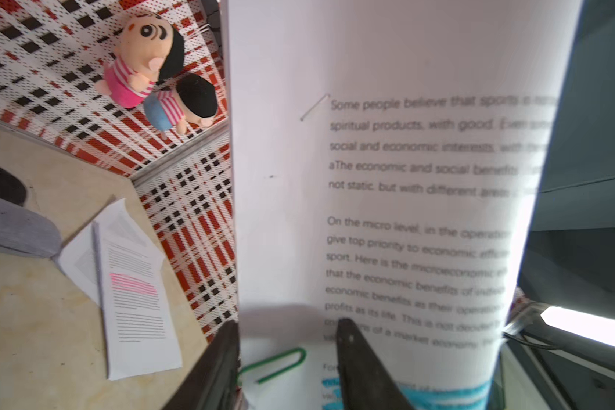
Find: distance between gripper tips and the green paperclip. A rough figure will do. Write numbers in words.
nineteen millimetres

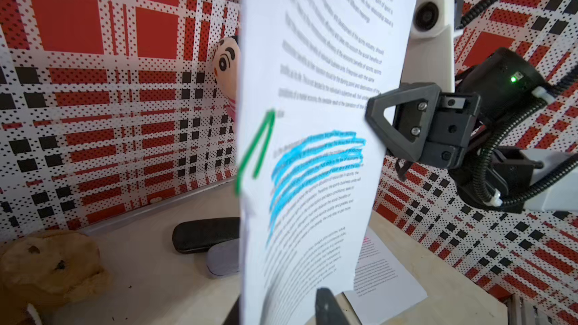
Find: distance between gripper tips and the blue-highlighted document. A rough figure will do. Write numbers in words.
one hundred fourteen millimetres

